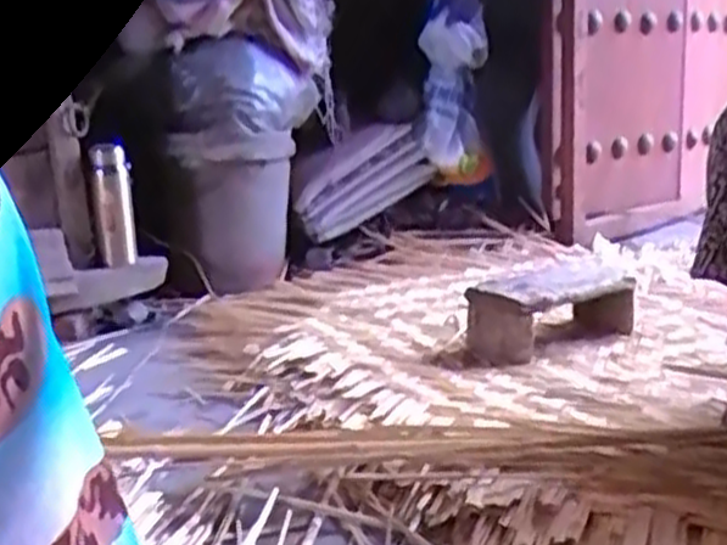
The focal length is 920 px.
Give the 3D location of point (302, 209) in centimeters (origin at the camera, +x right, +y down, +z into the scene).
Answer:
(-13.7, -14.1, 207.7)

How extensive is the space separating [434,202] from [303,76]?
1.464 feet

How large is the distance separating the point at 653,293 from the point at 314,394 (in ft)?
2.79

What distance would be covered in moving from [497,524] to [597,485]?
6.02 inches

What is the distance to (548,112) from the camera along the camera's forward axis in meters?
2.09

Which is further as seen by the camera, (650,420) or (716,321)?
(716,321)

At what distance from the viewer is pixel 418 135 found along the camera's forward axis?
7.139 feet

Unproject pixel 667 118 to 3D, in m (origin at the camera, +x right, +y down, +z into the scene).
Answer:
(0.754, -0.382, 2.265)

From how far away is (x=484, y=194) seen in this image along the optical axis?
7.195ft

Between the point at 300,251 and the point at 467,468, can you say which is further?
the point at 300,251

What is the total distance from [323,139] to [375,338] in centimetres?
63.6

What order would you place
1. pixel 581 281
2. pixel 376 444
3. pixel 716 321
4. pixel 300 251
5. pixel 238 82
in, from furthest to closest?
pixel 300 251 > pixel 238 82 > pixel 716 321 > pixel 581 281 > pixel 376 444

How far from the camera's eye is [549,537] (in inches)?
35.12

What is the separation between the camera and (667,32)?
2107 millimetres

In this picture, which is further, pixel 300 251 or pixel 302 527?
pixel 300 251

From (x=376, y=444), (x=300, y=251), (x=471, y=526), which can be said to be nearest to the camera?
(x=471, y=526)

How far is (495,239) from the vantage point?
2075 millimetres

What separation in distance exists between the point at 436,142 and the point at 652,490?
1.29m

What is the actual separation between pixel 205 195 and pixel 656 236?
109.3 cm

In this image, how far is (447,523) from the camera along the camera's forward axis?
98.5 cm

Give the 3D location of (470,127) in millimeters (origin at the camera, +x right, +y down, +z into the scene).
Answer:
(251, -341, 2155)

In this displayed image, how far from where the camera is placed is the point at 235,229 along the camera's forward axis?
193.9cm

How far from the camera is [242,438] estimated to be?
119.3 centimetres
